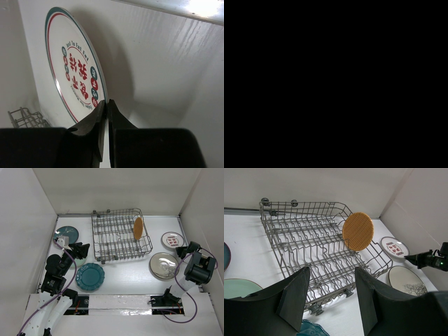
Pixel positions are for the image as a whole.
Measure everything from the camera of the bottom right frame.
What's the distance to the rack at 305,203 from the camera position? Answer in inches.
Around 26.0 in.
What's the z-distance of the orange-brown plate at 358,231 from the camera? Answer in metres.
Around 0.628 m.
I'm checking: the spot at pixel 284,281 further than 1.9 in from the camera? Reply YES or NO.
YES.
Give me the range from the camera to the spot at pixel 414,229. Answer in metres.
Around 0.839 m.
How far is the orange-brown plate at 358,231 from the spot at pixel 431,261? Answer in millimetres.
Around 365 mm.
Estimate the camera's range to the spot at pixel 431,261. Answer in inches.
Around 24.6 in.
